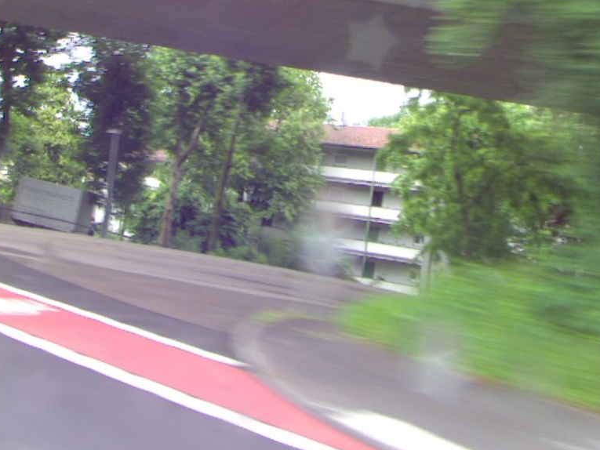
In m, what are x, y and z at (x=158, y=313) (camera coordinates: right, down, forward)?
(-2.02, 1.20, 10.86)

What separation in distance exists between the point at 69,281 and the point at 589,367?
7867 millimetres

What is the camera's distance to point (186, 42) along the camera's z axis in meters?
27.7

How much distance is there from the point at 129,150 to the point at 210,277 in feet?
55.8

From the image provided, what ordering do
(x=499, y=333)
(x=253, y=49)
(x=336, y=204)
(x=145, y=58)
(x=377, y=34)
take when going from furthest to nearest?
1. (x=336, y=204)
2. (x=145, y=58)
3. (x=253, y=49)
4. (x=377, y=34)
5. (x=499, y=333)

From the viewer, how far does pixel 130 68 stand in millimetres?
33711

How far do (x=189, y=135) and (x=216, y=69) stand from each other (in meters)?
4.02

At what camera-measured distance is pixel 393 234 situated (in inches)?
2430

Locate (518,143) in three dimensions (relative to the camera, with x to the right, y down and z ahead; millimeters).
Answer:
(10157, -3784, 38597)

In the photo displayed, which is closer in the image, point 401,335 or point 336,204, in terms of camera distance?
point 401,335

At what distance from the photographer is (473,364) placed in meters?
8.39

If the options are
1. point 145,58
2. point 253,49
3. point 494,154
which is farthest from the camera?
point 494,154

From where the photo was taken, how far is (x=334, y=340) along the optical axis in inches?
380

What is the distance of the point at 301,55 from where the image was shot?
27992 millimetres

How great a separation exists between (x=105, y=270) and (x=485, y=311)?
8239 mm

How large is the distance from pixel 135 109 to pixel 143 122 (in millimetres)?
710

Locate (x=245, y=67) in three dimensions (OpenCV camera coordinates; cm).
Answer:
(-261, -722, 3657)

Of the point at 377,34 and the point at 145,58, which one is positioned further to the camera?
the point at 145,58

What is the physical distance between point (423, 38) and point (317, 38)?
3375 millimetres

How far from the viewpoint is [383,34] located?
24.2 meters

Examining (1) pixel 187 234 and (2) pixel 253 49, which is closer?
(2) pixel 253 49

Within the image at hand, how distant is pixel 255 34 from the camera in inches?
1000

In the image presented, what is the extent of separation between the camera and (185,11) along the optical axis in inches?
918
